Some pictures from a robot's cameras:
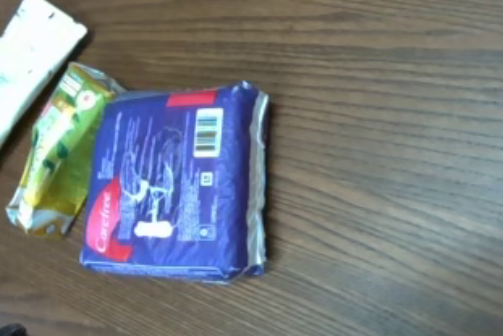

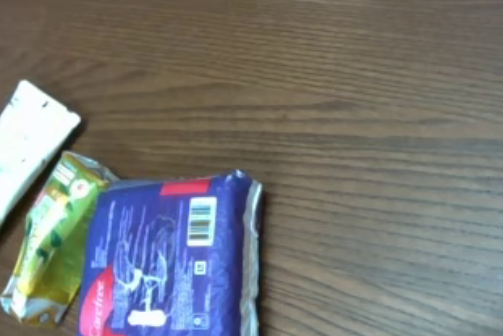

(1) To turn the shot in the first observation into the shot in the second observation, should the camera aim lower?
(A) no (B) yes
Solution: (A) no
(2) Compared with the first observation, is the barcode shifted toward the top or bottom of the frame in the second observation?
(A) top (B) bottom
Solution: (B) bottom
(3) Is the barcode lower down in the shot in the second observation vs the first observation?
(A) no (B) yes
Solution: (B) yes
